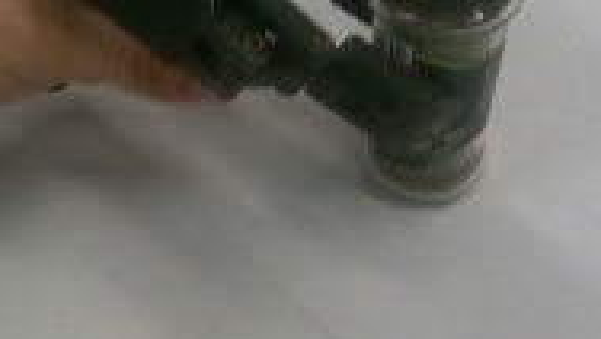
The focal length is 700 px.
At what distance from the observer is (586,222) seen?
0.236m

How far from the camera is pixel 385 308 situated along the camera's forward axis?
0.718 ft

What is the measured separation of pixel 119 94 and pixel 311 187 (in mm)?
95

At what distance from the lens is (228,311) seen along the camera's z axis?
0.220 metres

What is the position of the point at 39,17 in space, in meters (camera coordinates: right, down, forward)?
(-0.073, -0.043, 0.191)

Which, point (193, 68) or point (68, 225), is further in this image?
point (68, 225)

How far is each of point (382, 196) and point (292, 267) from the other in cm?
4.2

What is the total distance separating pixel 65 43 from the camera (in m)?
0.193

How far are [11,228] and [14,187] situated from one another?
0.066ft

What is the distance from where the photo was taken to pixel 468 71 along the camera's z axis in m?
0.199

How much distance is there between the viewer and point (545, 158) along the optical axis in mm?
255

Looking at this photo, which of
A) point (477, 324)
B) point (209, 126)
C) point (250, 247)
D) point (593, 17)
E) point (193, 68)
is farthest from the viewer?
point (593, 17)

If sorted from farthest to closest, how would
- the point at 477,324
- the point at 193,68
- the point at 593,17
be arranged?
the point at 593,17
the point at 477,324
the point at 193,68

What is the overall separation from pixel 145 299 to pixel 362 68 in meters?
0.102

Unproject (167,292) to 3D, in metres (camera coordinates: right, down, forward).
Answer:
(-0.044, 0.041, 0.226)

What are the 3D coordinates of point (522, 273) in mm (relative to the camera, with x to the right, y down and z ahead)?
(69, 33, 225)

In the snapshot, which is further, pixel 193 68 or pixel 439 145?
pixel 439 145

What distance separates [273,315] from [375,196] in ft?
0.189

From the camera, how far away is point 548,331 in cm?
21.2

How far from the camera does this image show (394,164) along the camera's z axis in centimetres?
23.4

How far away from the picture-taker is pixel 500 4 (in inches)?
7.38

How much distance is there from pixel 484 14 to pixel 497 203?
78mm
